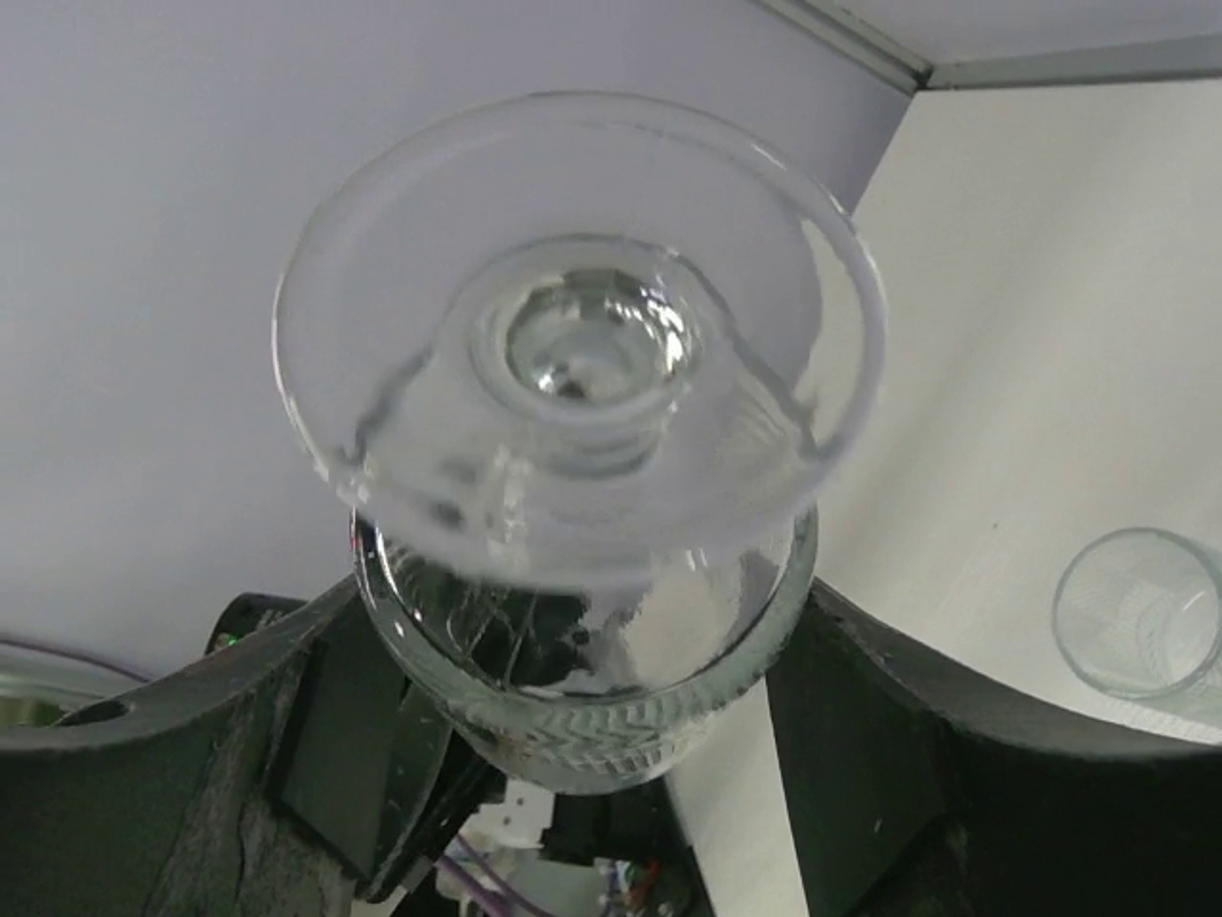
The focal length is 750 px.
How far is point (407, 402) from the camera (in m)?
0.083
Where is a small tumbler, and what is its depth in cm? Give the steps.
Pixel: (1138, 597)
Edges: (1137, 528), (1137, 700)
Apparent size = 700 - 528 = 172 px
Physical size ≈ 6.6 cm
Distance from the camera = focal length × physical size / apparent size = 750 × 6.6 / 172 = 28.8 cm
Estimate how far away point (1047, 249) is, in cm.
52.6
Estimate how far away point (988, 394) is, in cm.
53.4
